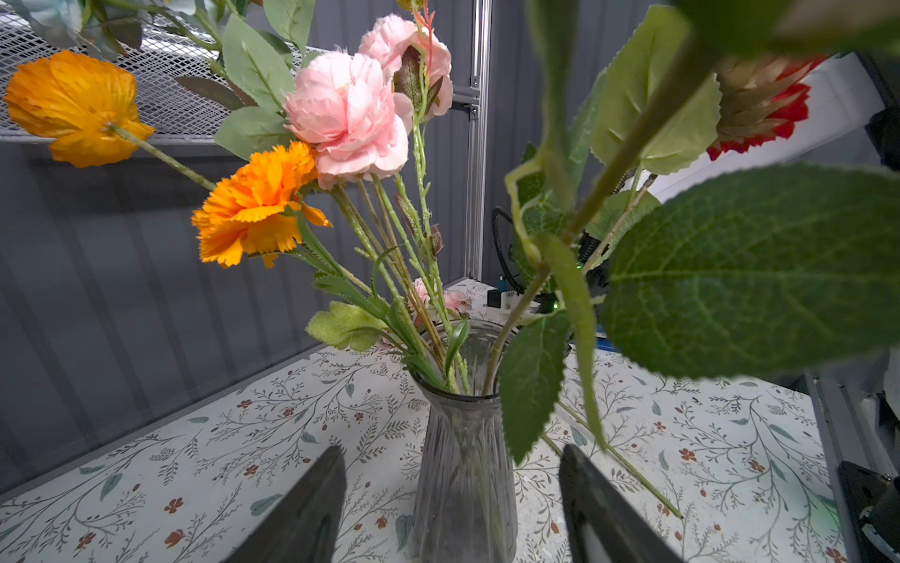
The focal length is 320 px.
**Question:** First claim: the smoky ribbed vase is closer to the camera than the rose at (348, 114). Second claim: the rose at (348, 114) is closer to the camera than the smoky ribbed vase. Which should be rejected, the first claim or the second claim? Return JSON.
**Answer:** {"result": "the first claim"}

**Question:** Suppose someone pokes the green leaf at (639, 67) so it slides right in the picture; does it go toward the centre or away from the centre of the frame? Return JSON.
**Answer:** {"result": "away from the centre"}

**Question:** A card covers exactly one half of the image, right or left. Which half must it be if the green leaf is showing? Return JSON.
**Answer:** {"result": "left"}

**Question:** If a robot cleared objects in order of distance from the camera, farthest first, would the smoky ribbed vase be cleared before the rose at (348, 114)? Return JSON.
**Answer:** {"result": "yes"}

